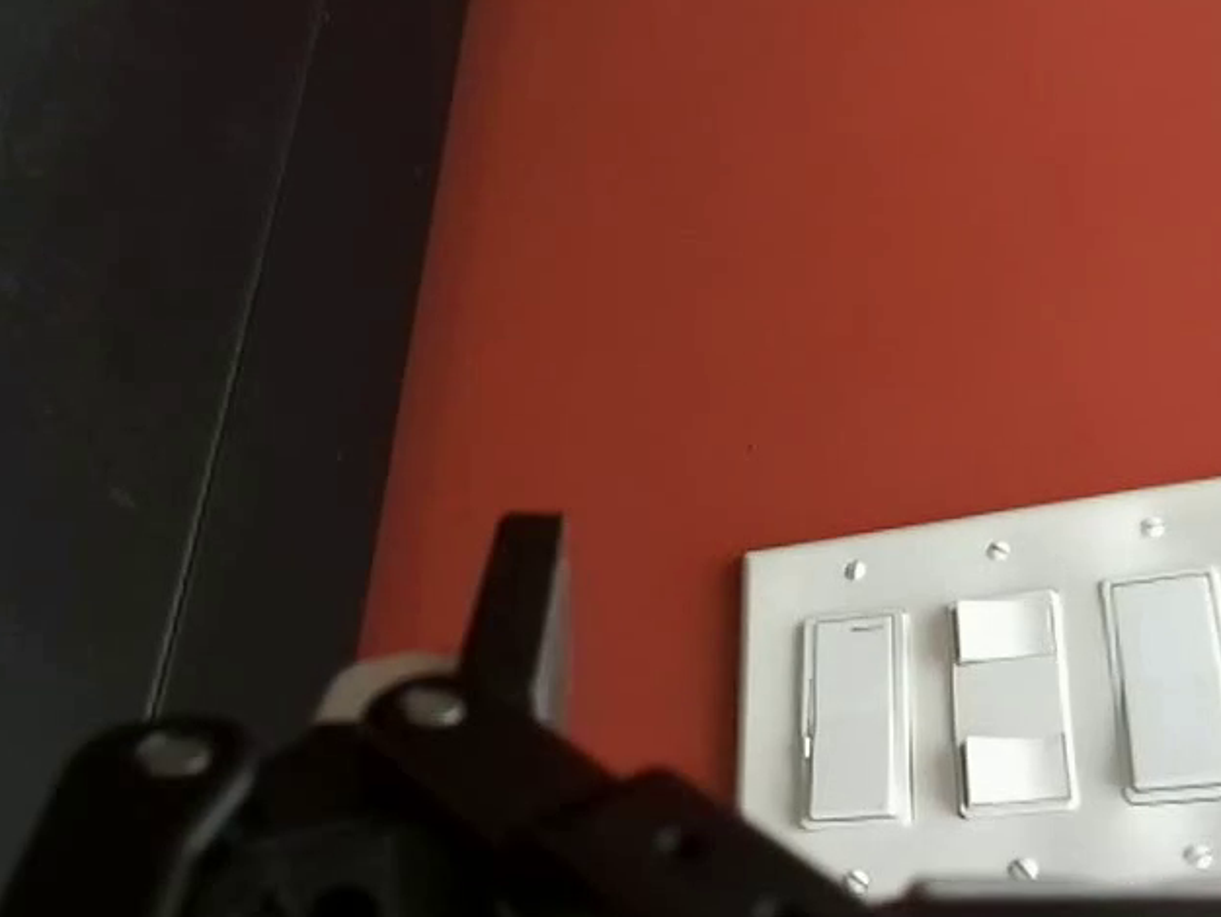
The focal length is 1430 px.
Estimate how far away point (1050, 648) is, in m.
0.406
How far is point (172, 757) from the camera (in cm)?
10.6
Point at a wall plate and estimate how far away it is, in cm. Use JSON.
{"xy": [1077, 545], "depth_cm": 42.1}
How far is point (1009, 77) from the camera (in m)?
0.518
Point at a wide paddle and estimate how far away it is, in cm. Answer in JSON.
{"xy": [1175, 689], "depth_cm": 38.7}
